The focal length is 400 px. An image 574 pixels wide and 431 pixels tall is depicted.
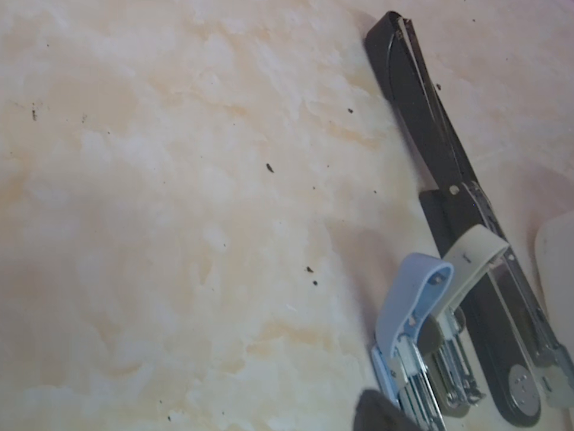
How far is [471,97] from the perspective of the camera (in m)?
0.443

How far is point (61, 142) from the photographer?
0.182m

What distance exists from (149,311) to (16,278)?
0.213ft

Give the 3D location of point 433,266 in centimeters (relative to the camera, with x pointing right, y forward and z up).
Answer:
(6.8, 23.6, -2.3)

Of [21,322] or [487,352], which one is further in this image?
[487,352]

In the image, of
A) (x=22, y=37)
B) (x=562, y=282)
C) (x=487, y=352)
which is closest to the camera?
(x=22, y=37)

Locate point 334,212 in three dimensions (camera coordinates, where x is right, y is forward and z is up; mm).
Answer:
(28, 289, 3)

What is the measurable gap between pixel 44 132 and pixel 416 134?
27.6cm

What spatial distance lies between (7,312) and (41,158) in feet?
0.233

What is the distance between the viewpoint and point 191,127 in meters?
0.236

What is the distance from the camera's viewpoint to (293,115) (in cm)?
29.2

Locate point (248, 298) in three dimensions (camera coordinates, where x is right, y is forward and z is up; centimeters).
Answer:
(-2.3, 22.9, -4.3)

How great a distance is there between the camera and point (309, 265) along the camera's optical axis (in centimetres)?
26.3

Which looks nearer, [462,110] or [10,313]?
[10,313]

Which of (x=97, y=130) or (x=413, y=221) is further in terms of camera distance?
(x=413, y=221)

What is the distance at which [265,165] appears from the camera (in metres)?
0.263

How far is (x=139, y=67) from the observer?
224 millimetres

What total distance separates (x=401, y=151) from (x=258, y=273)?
172mm

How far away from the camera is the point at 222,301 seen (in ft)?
0.715

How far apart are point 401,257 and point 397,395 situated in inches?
3.38

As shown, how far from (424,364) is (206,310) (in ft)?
0.439

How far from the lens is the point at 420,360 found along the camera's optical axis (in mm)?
269

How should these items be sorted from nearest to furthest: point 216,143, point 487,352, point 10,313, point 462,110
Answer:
point 10,313, point 216,143, point 487,352, point 462,110
